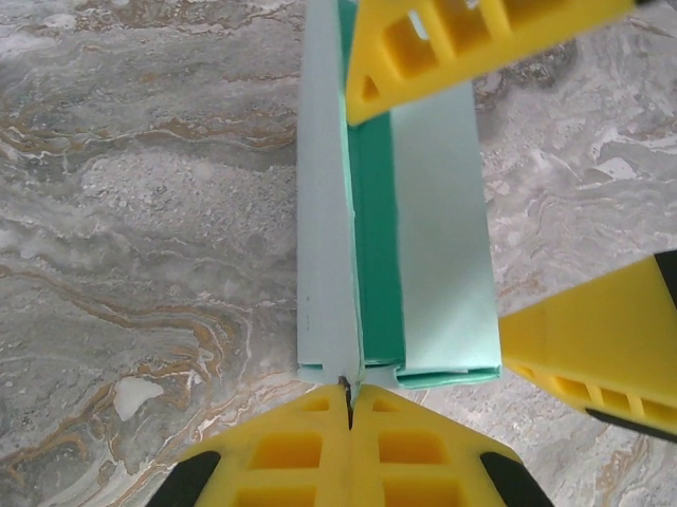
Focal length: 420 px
the paper box located at (439, 232) z distance from camera (cm): 14
true distance pixel (455, 453) to the paper box located at (439, 232) (cm): 9
3D dist pixel (578, 172) to pixel (263, 49) (cm): 25
